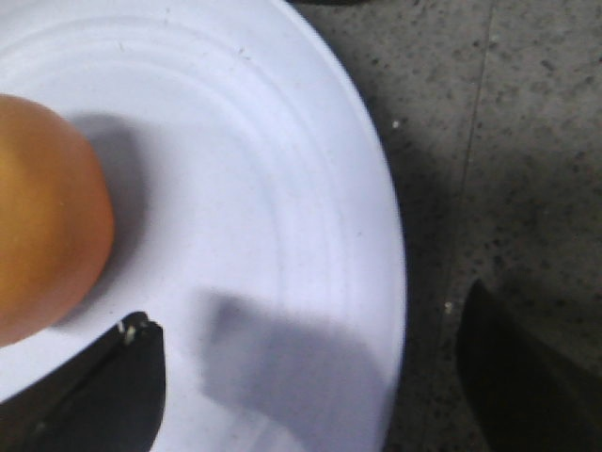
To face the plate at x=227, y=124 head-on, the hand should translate 2.7 centimetres left and 4.4 centimetres up.
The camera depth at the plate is 15.7 centimetres.
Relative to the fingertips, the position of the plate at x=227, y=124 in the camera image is higher.
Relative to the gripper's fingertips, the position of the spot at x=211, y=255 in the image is higher.
